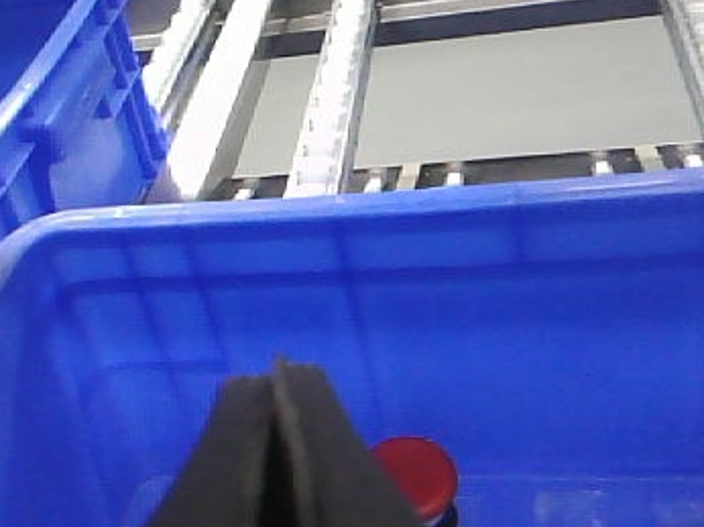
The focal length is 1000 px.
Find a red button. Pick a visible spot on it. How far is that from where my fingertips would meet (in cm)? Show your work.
Where the fingertips would meet: at (279, 448), depth ≈ 11.7 cm
Red button: at (416, 462), depth ≈ 39.2 cm
Forward = object depth - fingertip depth = 39.2 - 11.7 = 27.5 cm
Right of the fingertips ≈ 6.0 cm
Down from the fingertips ≈ 8.1 cm
Straight-line distance = √(forward² + right² + down²) = √(27.5² + 6.0² + 8.1²) = 29.3 cm
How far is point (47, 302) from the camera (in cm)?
43.5
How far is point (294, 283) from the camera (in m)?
0.421
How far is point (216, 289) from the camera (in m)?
0.431
